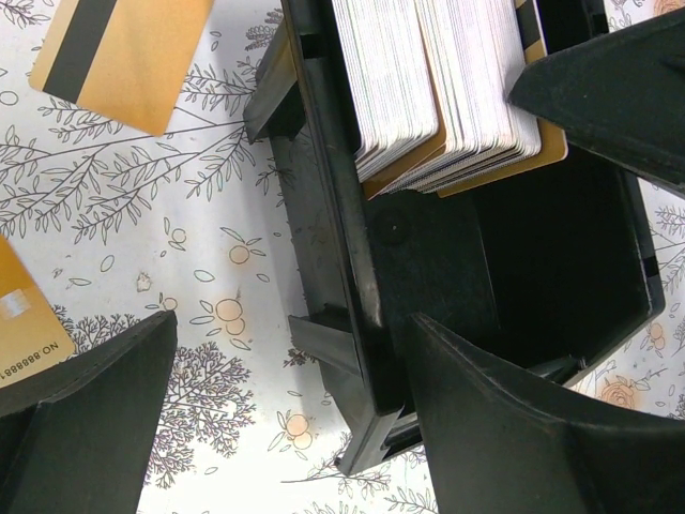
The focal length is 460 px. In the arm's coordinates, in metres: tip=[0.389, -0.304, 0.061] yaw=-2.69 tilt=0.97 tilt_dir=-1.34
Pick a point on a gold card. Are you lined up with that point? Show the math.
Gold card: pixel (120, 43)
Spot straight below the gripper: (254, 312)
Offset right in the image ≈ -0.058 m
Offset up in the image ≈ 0.110 m
Image right, in the arm's axes = (cos(yaw), sin(yaw)) = (cos(-2.69), sin(-2.69)) = (-0.900, -0.436)
Image up, in the arm's axes = (-sin(yaw), cos(yaw)) = (0.436, -0.900)
Move = offset right * image right + offset up * image up = -0.058 * (-0.900, -0.436) + 0.110 * (0.436, -0.900) = (0.100, -0.074) m
New position = tip + move = (0.389, -0.304) + (0.100, -0.074) = (0.489, -0.378) m
Distance to move = sqrt(0.100^2 + (-0.074)^2) = 0.124 m
Lined up (within 0.02 m)? 0.124 >= 0.02, so no
